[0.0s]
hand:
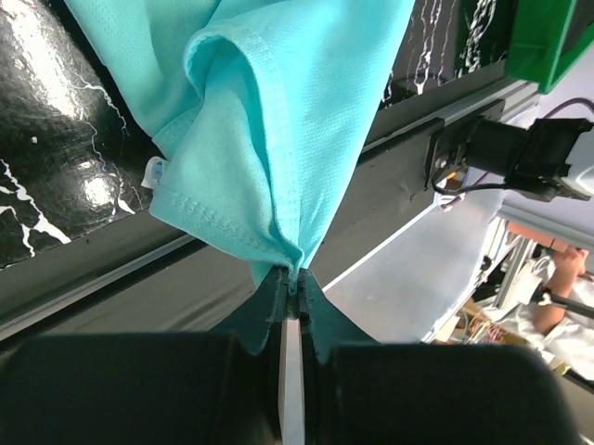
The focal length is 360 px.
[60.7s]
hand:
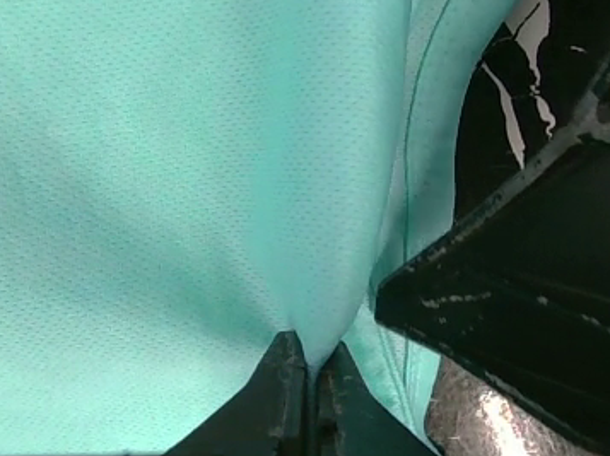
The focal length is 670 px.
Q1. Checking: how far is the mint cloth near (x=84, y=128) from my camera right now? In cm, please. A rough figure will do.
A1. 16cm.

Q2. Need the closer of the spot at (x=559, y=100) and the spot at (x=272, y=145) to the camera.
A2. The spot at (x=272, y=145).

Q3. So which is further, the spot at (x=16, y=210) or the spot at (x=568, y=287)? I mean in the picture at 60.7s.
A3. The spot at (x=16, y=210).

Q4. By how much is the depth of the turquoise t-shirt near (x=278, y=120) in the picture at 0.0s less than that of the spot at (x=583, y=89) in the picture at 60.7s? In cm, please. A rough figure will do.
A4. 5cm.

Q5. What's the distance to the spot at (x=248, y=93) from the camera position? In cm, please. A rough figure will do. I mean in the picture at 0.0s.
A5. 14cm.

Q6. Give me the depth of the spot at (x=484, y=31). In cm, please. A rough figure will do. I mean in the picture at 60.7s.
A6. 17cm.

